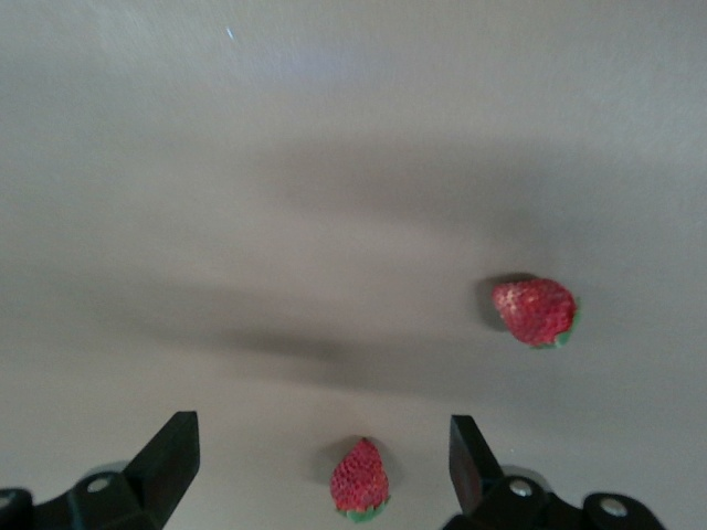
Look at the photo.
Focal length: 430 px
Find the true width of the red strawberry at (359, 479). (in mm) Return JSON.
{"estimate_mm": 31}

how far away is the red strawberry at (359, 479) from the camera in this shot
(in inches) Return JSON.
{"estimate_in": 8.6}

